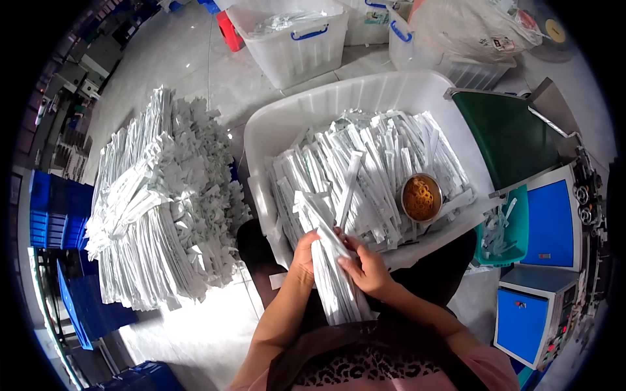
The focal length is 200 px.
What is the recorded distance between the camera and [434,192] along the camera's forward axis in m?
0.519

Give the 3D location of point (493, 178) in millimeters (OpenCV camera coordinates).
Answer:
(492, -85, 394)

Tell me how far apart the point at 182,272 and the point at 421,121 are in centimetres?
89.0

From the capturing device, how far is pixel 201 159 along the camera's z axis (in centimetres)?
42.6

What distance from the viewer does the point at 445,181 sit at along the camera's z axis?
0.581 meters

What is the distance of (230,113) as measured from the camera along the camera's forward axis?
989mm

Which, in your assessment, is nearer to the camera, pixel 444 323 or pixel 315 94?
pixel 444 323

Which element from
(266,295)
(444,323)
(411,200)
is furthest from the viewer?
(411,200)

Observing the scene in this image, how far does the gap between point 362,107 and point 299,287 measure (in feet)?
1.986

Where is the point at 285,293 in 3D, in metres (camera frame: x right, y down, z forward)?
(-0.062, 0.164, 0.360)

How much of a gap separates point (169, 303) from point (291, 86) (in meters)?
1.097

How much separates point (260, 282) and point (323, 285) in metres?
0.178

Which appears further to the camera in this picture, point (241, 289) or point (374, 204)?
point (241, 289)

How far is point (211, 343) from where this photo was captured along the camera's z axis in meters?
0.822

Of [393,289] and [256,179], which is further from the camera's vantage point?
[256,179]

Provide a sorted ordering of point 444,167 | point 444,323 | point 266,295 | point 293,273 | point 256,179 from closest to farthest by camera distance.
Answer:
1. point 444,323
2. point 293,273
3. point 266,295
4. point 256,179
5. point 444,167

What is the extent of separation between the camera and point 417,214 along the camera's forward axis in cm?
52.5

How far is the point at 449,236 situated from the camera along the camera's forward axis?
43.3cm

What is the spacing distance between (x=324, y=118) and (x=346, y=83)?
16.3 centimetres

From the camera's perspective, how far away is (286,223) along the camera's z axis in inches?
20.63

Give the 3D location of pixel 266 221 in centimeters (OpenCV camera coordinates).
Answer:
(-11.9, 3.0, 45.6)

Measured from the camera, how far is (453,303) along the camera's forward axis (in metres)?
0.740

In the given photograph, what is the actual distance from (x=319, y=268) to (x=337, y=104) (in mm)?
506
